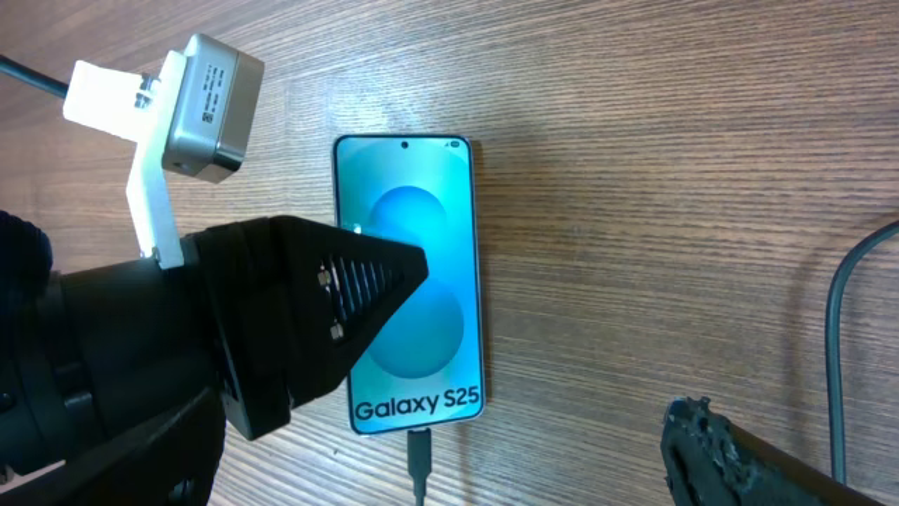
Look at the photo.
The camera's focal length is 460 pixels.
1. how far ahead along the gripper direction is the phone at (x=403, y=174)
Around 140 mm to go.
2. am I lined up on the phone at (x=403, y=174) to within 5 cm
yes
